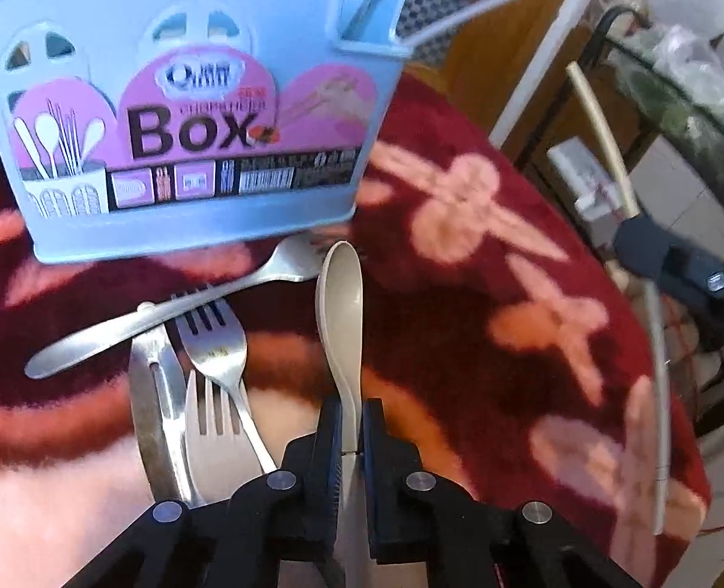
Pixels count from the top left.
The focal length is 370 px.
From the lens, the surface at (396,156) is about 27.7 cm away.
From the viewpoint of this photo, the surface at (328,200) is 19.5 cm away.
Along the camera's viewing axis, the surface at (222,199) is 16.1 cm out.
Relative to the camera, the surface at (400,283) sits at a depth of 18.8 cm.
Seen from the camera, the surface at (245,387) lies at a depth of 12.9 cm.
